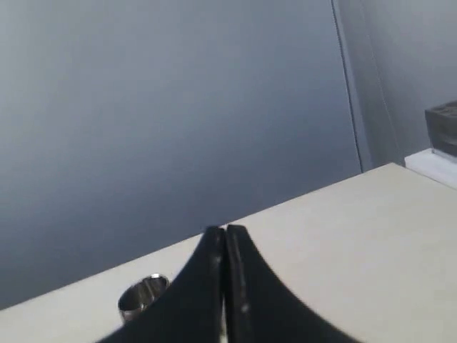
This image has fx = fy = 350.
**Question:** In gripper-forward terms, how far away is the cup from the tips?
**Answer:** 278 mm along the approach axis.

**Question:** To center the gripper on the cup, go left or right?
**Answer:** Left for the cup.

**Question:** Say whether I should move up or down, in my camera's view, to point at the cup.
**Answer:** Shift down, then it points at the cup.

